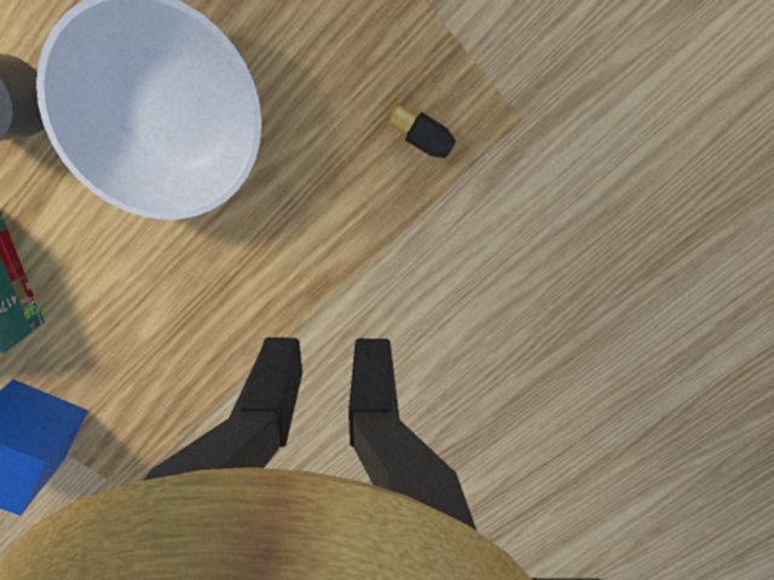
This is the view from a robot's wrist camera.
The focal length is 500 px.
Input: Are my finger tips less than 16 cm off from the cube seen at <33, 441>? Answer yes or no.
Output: no
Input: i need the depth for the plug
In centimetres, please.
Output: 25.1 cm
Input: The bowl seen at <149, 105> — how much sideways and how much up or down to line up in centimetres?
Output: 10.4 cm left; 4.1 cm up
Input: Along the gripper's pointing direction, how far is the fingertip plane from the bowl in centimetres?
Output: 15.2 cm
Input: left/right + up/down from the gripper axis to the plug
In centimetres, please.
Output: 3.4 cm right; 3.0 cm up
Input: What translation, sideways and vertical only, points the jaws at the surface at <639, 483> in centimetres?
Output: 20.6 cm right; 22.8 cm down
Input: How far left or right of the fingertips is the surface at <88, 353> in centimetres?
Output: 17.0 cm left
